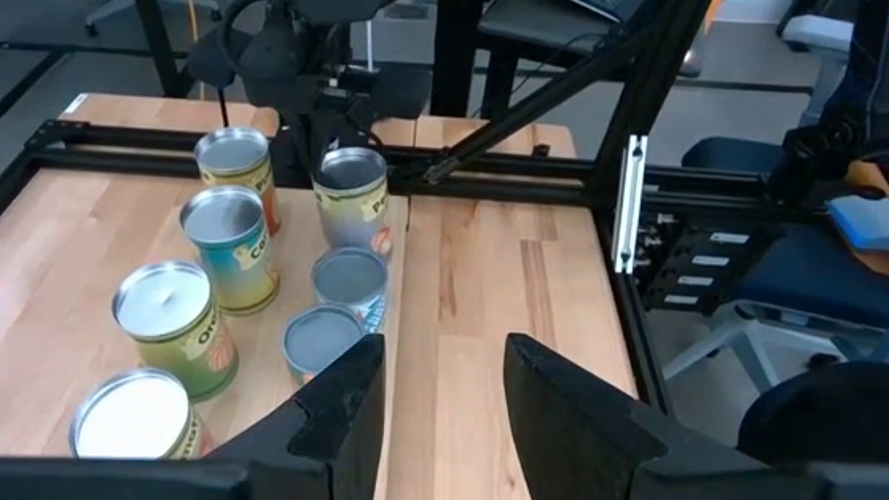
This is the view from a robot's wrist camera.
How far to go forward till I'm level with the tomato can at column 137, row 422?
15.4 cm

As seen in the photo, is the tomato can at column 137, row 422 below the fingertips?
yes

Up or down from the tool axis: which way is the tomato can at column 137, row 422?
down

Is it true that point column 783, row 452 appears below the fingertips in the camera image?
yes

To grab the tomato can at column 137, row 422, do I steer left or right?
left

